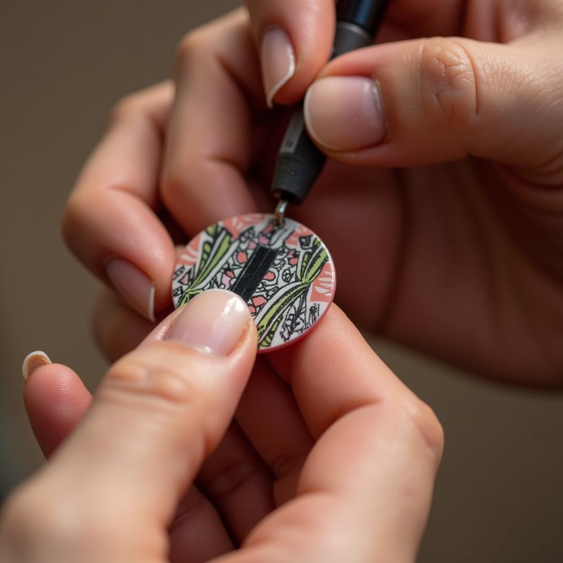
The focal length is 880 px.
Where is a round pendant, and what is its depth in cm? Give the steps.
Position in the image: (261, 273)
Opposite edges: (186, 247), (332, 298)
Span in pixels = √((332 - 186)² + (298 - 247)²) = 155 px
Real span ≈ 2.8 cm
Depth = focal length × real span / span in pixels = 880 × 2.8 / 155 = 15.9 cm
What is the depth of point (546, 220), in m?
0.189
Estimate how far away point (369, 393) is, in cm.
13.4
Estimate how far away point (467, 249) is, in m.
0.211
